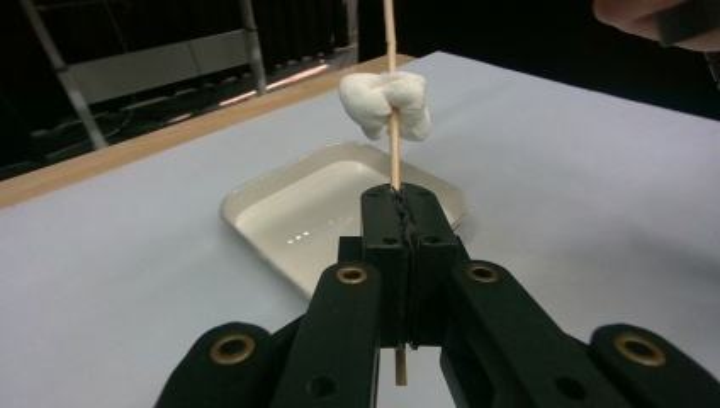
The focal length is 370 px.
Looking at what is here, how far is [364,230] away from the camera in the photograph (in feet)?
0.283

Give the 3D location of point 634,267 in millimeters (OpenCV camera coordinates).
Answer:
(189, 43, 251)

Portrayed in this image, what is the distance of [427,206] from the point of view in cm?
9.6

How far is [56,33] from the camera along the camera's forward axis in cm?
145.5

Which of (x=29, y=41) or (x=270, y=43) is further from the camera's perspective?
(x=270, y=43)

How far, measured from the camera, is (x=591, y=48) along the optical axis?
71.4 centimetres

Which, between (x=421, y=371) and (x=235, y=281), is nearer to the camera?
(x=421, y=371)

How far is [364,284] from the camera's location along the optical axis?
2.77 inches

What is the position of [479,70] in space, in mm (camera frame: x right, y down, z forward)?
(181, -203, 557)

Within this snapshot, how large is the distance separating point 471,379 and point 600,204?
0.976ft

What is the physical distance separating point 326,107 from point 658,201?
351 millimetres

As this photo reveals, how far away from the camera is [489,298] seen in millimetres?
66

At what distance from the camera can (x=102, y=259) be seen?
267 millimetres

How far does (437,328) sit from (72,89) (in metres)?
1.734

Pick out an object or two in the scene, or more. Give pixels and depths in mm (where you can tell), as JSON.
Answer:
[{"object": "tray", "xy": [281, 211], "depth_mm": 303}, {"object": "thin wooden stick", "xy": [394, 148]}]

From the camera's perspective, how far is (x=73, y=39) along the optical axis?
149.9cm

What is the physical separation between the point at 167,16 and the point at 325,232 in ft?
6.221

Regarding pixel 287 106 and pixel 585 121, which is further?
pixel 287 106
